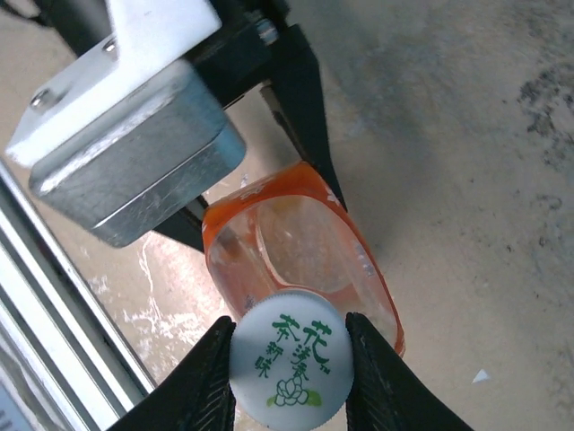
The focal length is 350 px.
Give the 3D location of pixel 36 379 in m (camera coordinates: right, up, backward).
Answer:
(-0.219, -0.145, -0.304)

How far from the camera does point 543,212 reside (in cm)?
27.4

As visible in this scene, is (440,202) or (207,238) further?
(440,202)

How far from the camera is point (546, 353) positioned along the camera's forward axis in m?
0.281

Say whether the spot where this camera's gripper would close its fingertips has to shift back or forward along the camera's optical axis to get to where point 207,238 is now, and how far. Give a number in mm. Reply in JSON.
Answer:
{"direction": "forward", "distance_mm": 49}

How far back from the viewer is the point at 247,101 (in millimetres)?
279

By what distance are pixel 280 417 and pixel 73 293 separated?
11.31 inches

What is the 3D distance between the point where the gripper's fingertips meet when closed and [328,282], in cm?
5.2

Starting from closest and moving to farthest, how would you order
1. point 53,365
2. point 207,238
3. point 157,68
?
point 157,68
point 207,238
point 53,365

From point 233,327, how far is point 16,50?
32.9 cm

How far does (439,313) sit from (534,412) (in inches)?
4.47

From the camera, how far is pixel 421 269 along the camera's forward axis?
0.281 metres

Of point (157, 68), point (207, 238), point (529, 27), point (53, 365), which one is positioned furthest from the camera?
point (53, 365)

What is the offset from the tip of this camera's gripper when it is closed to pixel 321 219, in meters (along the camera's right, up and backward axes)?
(0.013, 0.030, -0.049)

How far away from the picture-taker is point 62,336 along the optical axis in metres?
0.302

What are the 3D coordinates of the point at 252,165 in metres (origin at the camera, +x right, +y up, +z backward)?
(-0.028, 0.038, -0.282)

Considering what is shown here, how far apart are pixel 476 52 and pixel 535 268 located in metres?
0.175

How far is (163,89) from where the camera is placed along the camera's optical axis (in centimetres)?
7.4

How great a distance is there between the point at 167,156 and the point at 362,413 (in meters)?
0.072

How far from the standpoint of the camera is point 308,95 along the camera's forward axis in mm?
149

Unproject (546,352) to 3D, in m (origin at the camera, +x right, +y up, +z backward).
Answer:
(0.210, -0.112, -0.281)

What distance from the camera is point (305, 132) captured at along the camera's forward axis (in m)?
0.157

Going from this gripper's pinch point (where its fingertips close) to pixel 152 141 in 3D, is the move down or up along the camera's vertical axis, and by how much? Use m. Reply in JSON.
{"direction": "up", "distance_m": 0.048}

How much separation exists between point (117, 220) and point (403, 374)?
71 millimetres

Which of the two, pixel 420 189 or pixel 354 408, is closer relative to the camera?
pixel 354 408

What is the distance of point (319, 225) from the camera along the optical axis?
144 mm

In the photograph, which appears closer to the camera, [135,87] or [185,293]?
[135,87]
